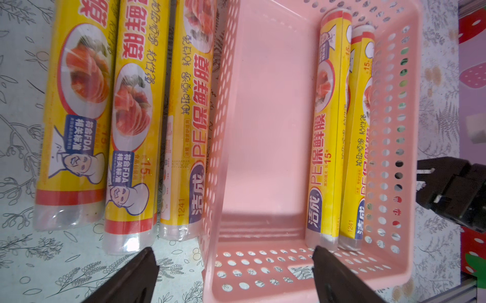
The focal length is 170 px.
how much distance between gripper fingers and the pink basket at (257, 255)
About 0.103 m
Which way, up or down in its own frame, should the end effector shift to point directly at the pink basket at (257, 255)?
Down
